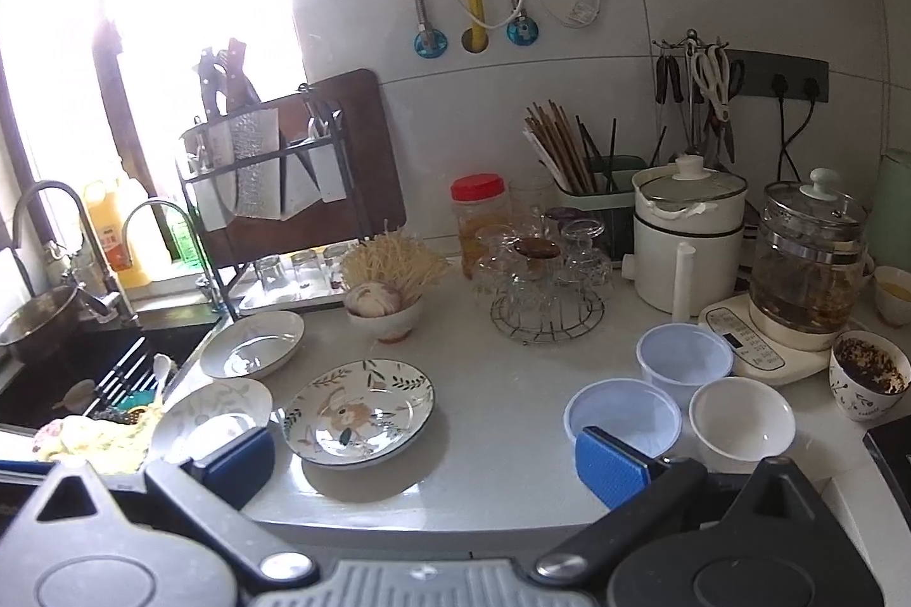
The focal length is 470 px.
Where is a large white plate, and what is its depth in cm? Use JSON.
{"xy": [353, 417], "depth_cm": 55.3}
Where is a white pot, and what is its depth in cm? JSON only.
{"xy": [666, 274], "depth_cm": 58.3}
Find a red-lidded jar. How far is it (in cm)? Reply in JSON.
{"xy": [479, 197], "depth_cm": 74.3}
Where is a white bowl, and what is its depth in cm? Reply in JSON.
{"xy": [743, 423], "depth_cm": 40.9}
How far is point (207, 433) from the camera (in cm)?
57.1
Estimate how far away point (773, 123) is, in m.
0.656
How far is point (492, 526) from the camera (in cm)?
39.7
